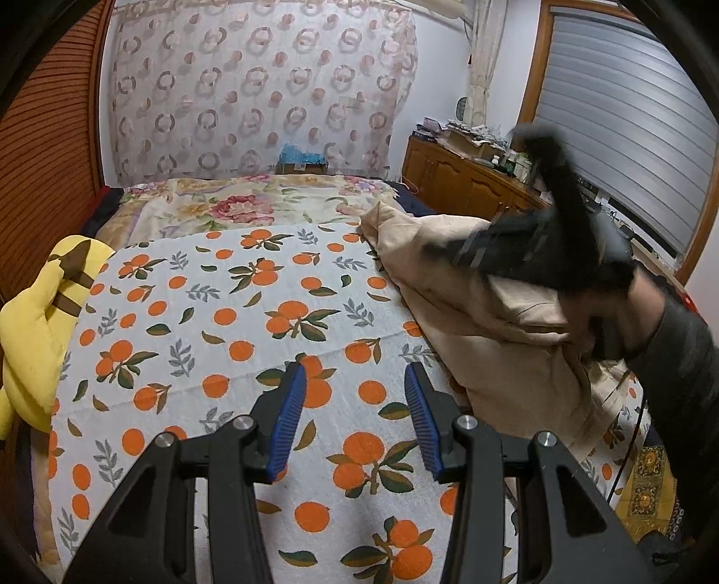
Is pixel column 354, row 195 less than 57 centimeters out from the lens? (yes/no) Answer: no
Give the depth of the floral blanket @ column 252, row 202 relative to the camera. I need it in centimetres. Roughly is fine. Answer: 106 centimeters
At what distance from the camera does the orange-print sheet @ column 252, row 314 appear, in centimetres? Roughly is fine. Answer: 24 centimeters
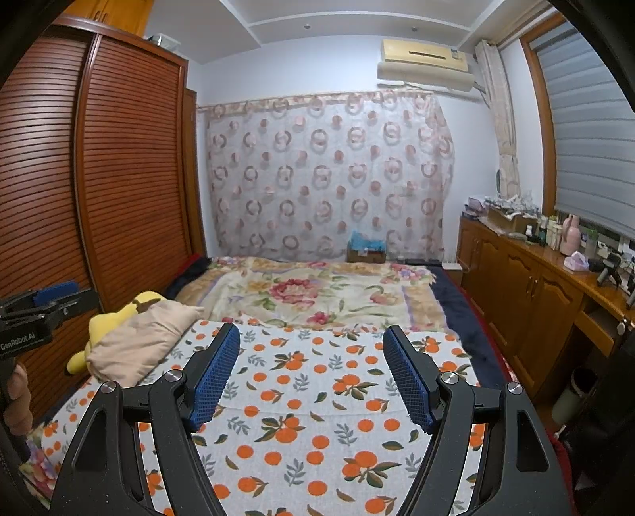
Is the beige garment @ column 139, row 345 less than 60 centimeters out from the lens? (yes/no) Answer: yes
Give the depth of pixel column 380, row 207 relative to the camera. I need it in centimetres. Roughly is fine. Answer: 207 centimeters
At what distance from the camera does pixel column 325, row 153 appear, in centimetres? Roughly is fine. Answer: 199 centimeters
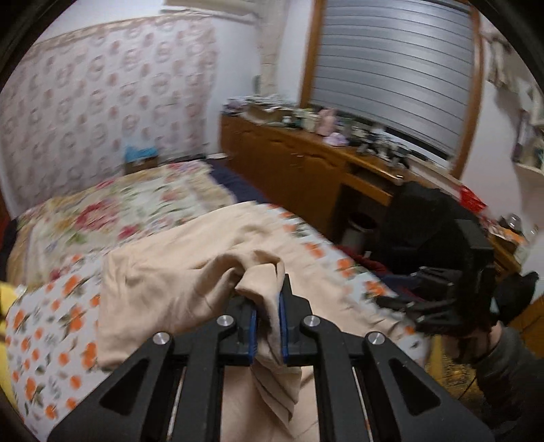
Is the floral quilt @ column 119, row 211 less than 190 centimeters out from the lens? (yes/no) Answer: yes
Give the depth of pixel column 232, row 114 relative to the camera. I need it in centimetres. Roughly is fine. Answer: 192 centimeters
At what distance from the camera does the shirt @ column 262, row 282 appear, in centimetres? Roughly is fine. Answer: 10 centimeters
